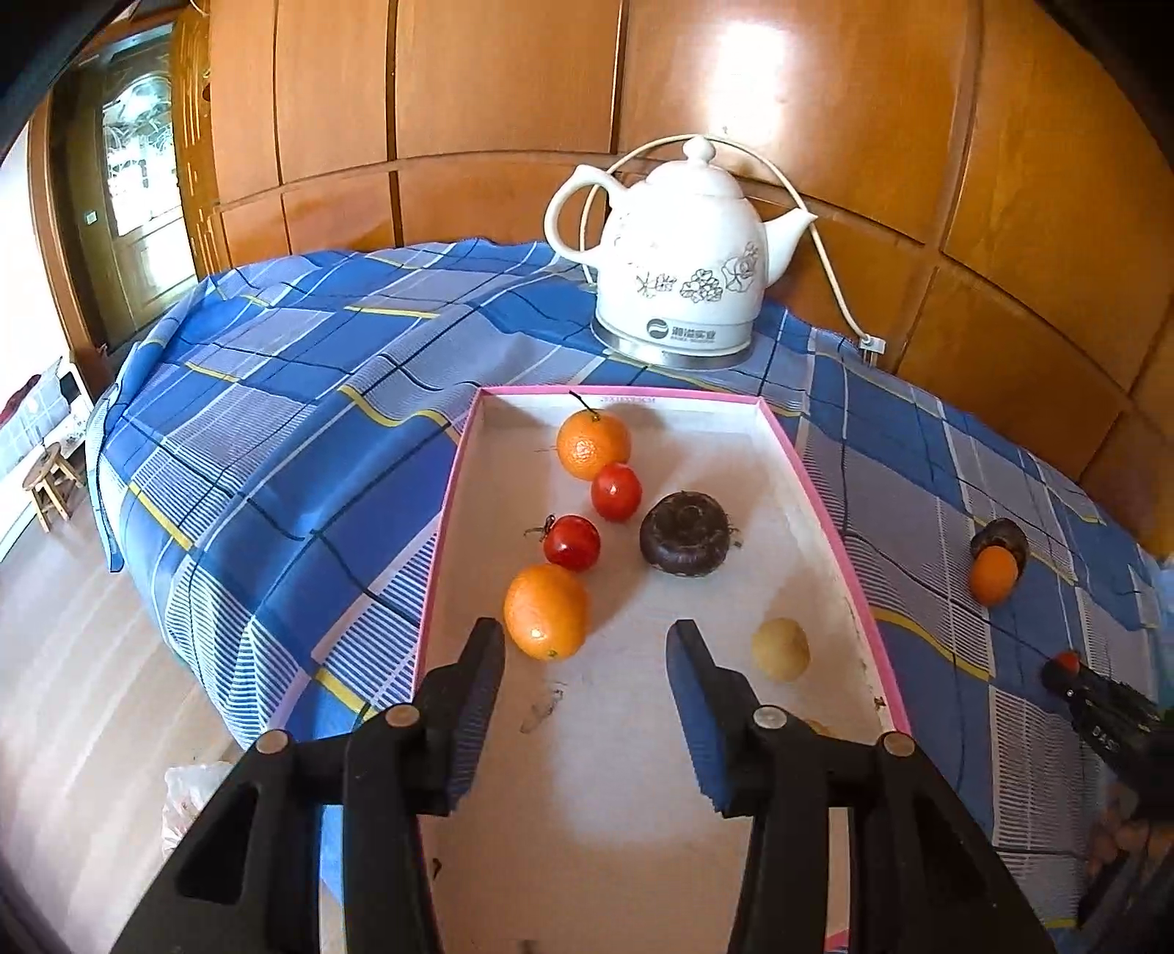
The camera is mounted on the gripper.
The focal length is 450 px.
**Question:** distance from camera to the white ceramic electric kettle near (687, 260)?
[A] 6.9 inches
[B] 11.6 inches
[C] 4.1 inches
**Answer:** B

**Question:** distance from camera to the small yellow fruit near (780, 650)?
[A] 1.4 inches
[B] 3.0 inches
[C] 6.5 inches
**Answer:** C

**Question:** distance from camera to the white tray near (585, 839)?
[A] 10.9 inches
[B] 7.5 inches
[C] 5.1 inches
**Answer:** C

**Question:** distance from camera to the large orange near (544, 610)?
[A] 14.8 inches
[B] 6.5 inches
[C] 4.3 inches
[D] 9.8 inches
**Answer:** B

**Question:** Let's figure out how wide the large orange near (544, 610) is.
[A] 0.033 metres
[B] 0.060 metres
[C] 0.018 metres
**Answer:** A

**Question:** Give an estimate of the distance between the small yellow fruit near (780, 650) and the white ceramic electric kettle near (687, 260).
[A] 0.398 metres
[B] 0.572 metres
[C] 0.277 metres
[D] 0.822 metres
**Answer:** C

